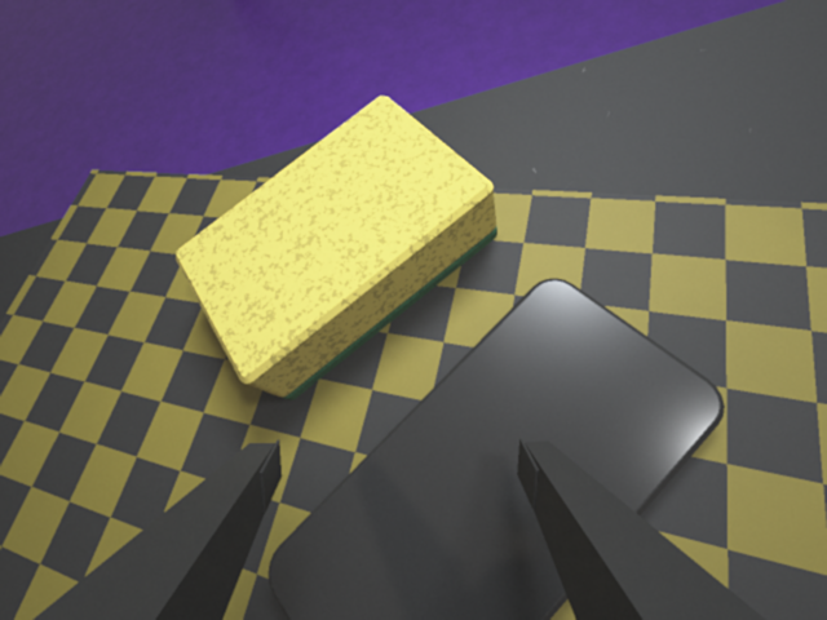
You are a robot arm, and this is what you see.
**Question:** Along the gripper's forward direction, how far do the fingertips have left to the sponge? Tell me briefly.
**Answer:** It's 2.1 inches.

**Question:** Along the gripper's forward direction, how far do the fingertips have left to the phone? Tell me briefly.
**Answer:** It's 0.7 inches.

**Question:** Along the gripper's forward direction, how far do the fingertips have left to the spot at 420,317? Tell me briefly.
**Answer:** It's 2.5 inches.

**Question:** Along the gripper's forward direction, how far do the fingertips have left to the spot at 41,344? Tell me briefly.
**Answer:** It's 4.3 inches.

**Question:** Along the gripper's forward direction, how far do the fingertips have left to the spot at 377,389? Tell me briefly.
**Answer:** It's 2.0 inches.

